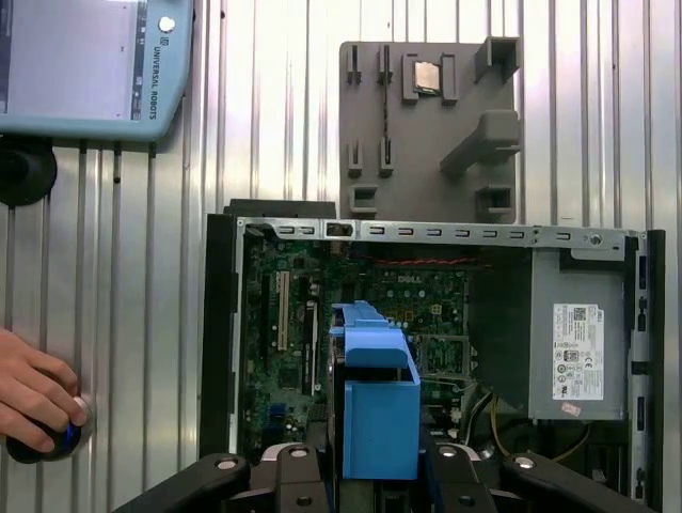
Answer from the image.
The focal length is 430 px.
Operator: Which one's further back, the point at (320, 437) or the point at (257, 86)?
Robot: The point at (257, 86) lies farther out.
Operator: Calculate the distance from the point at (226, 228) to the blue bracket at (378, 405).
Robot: The distance is about 0.233 meters.
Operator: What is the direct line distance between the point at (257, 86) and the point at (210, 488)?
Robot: It comes to 0.486 meters.
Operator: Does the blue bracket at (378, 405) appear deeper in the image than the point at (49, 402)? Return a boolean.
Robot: false
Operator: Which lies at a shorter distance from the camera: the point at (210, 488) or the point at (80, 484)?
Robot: The point at (210, 488), I think.
